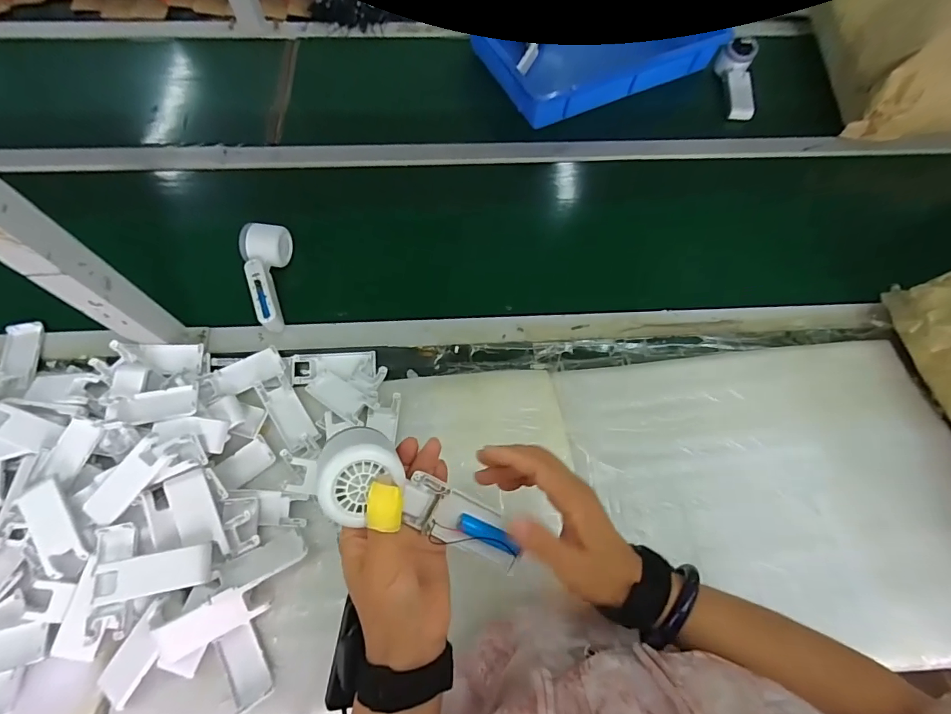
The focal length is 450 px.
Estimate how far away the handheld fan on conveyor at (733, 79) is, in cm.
83.0
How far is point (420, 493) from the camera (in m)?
0.308
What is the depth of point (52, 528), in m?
0.460
